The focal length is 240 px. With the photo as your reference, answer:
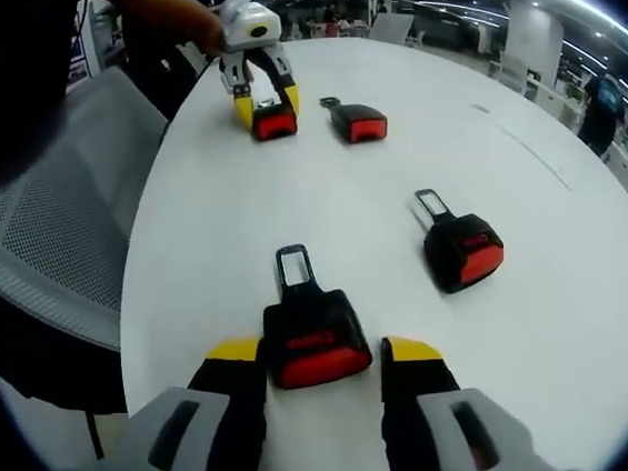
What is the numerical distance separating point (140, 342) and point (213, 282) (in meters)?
0.079

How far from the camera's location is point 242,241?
0.175 meters

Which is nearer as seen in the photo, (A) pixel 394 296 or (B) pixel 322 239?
(A) pixel 394 296

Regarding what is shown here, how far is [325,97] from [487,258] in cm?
36.2

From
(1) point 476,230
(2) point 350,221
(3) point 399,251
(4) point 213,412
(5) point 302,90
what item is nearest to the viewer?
(4) point 213,412

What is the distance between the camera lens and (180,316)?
0.139m

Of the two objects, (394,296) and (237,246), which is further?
(237,246)

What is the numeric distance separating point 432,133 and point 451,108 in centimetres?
15.6

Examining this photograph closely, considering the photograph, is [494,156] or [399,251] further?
[494,156]

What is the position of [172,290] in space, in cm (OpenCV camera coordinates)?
(-10.7, 4.1, 15.1)

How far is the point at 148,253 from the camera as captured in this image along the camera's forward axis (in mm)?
175

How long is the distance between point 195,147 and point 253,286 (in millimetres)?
245

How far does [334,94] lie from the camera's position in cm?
36.7

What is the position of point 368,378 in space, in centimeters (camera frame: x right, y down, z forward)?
(3.0, 7.9, 11.0)

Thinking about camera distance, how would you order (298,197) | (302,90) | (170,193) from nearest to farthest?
1. (298,197)
2. (170,193)
3. (302,90)

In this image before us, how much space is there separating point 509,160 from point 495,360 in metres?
0.280

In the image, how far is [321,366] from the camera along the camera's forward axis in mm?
96

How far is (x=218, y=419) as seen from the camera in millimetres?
47

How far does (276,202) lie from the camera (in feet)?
0.654

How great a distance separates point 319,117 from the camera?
304mm

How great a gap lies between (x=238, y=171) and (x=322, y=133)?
0.374 feet

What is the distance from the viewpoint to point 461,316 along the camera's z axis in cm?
12.5

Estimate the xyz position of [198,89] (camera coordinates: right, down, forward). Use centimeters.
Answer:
(-35.3, -44.7, 55.2)
